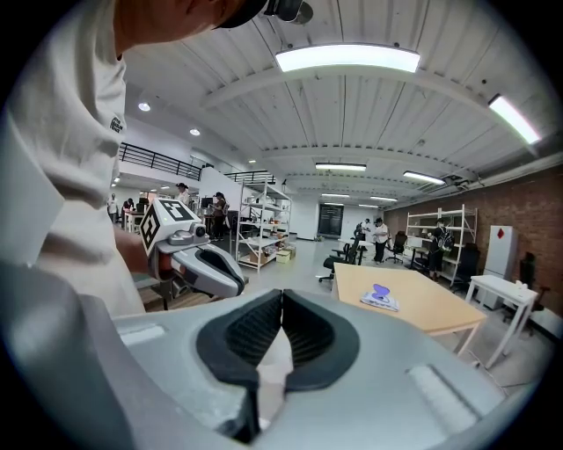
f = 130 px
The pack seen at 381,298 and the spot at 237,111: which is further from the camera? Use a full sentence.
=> Between the pack seen at 381,298 and the spot at 237,111, the object deeper in the scene is the spot at 237,111.
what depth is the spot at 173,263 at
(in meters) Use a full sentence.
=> From the lens, the spot at 173,263 is about 0.144 m away.
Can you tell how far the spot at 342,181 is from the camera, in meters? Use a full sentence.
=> The range from the camera to the spot at 342,181 is 4.493 m.
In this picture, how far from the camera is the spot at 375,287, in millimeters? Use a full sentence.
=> From the viewpoint of this photo, the spot at 375,287 is 693 mm away.
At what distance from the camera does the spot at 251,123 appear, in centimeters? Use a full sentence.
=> The depth of the spot at 251,123 is 216.8 cm.
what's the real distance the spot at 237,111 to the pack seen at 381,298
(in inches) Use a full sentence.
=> The real-world distance between the spot at 237,111 and the pack seen at 381,298 is approximately 117.9 in.
